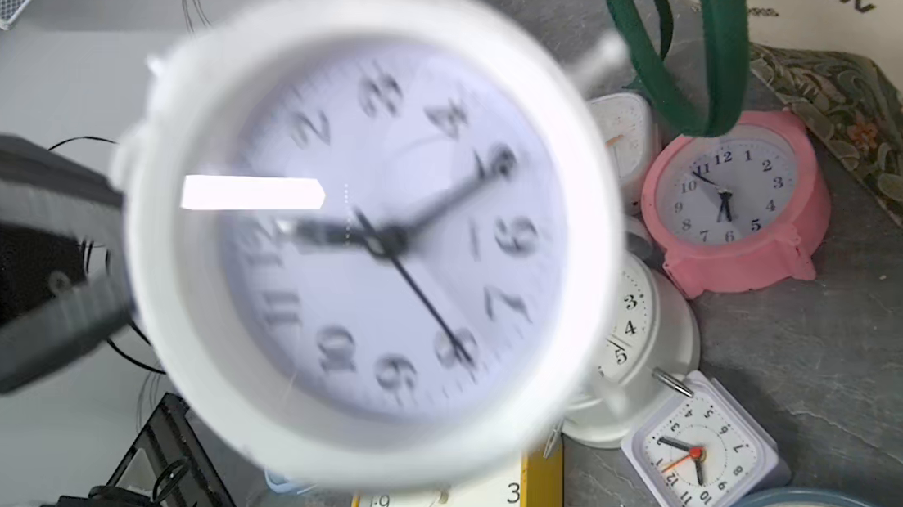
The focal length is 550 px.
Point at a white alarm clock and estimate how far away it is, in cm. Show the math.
Position in the image: (702, 454)
Opposite edges: (649, 489), (751, 418)
Size in the image = √((751 − 649)² + (489 − 418)²) = 124 px
Real size ≈ 6.3 cm
Distance from the camera = focal length × real size / size in the image = 550 × 6.3 / 124 = 27.9 cm
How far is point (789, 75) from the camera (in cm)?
34.7
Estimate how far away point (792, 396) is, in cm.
29.4
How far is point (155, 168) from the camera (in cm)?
9.1
